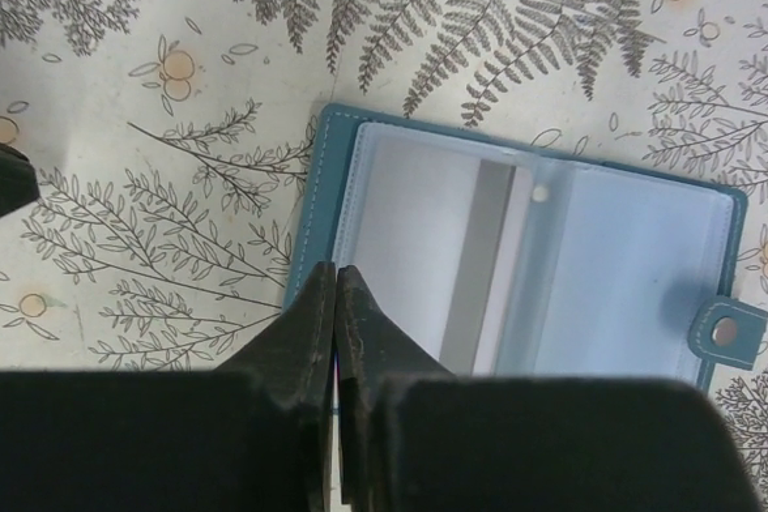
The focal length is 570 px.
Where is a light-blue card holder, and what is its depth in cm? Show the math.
Position in the image: (544, 260)
Endpoints: (302, 218), (766, 315)
Span in pixels = sqrt((766 - 302)^2 + (315 - 218)^2) = 474 px
Physical span ≈ 16.9 cm
Distance from the camera = focal length * physical span / span in pixels = 570 * 16.9 / 474 = 20.3 cm
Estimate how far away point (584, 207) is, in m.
0.201
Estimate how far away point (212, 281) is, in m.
0.192
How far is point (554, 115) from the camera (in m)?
0.199
